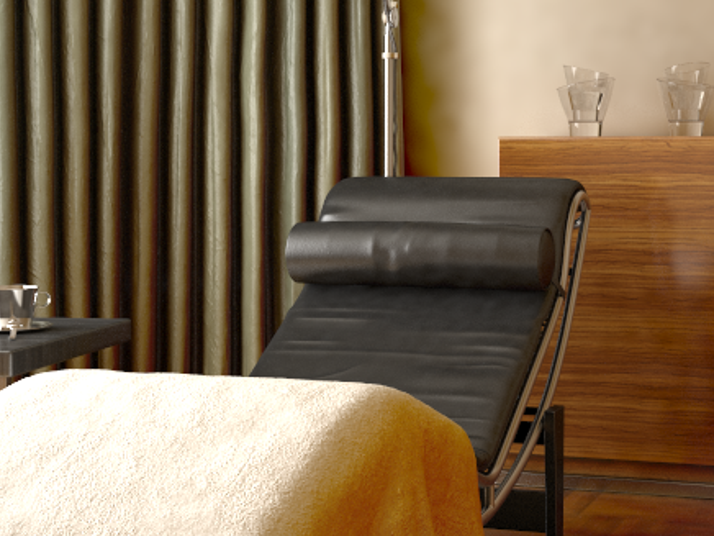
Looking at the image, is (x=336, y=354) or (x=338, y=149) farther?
(x=338, y=149)

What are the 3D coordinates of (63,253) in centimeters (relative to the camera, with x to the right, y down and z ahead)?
(-73, -4, 374)

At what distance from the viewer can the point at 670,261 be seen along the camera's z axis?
11.6 ft

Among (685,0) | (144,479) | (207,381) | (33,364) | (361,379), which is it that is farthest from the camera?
(685,0)

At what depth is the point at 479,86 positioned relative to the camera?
4.15 meters

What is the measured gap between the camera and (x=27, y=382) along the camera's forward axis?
223 centimetres

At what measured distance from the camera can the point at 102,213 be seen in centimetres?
377

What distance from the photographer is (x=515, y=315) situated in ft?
9.57

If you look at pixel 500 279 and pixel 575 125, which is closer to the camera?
pixel 500 279

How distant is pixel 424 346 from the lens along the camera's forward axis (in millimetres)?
2897

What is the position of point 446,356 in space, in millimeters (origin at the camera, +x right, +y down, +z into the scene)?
(176, 173, 2852)

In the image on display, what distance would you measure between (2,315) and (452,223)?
0.89m

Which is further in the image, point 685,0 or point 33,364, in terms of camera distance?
point 685,0

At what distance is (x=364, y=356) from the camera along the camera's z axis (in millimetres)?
2911

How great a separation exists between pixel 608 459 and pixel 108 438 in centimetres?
192

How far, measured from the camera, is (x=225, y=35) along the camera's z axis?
3860mm

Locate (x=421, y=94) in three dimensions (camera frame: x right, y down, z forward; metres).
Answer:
(0.19, -0.51, 4.22)

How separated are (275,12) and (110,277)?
2.73ft

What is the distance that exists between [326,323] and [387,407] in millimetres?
973

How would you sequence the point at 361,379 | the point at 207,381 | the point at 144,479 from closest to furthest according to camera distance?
the point at 144,479 < the point at 207,381 < the point at 361,379

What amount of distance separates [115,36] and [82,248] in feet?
1.77

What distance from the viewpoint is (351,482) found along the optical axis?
1.92 metres

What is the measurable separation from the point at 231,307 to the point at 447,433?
174 centimetres
